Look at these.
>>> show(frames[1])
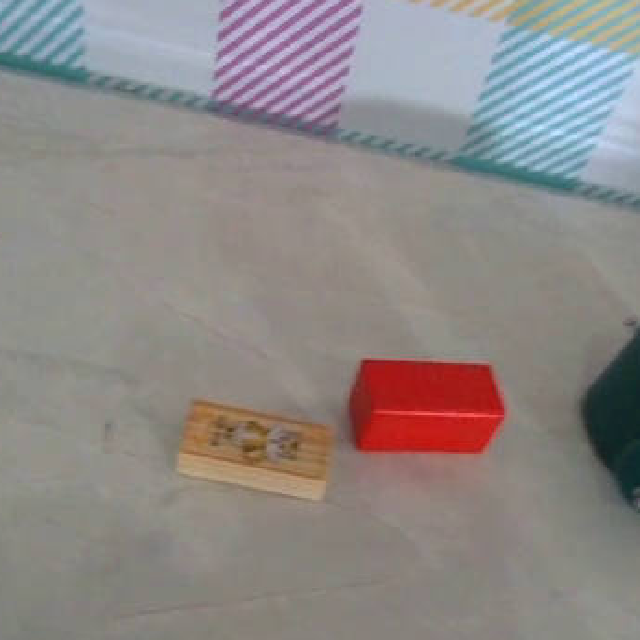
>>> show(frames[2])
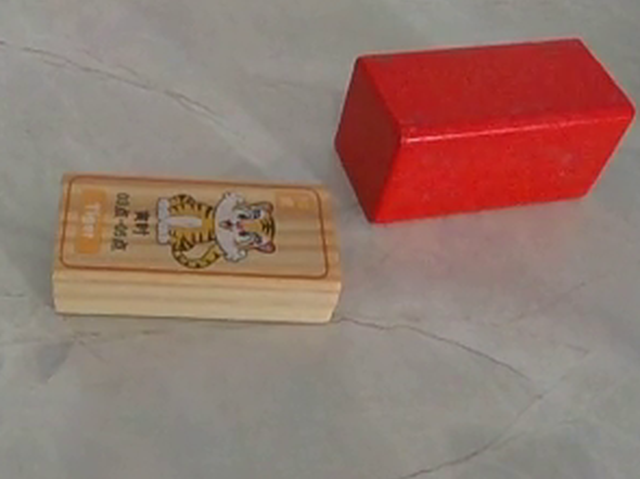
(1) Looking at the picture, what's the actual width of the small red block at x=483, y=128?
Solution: 4.0 centimetres.
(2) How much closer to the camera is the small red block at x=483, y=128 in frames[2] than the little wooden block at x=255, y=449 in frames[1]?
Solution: 10.1 centimetres.
